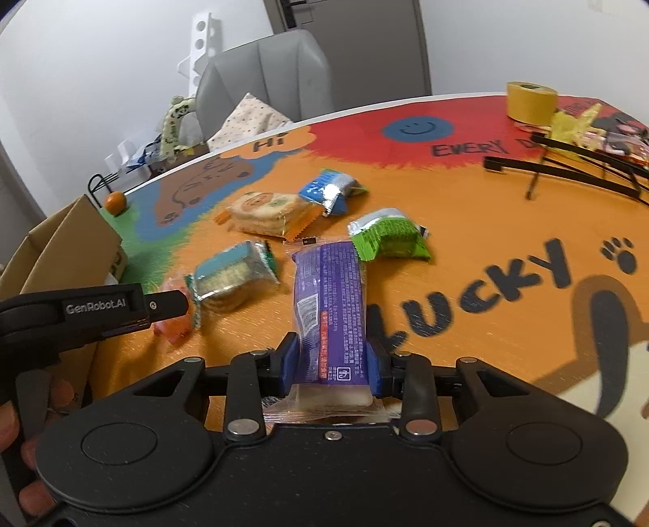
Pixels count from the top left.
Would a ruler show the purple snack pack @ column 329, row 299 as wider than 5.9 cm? No
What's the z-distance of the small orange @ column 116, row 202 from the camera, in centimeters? About 40.6 cm
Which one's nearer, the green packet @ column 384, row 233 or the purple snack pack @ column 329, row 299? The purple snack pack
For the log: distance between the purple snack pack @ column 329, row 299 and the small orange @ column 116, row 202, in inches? About 18.3 in
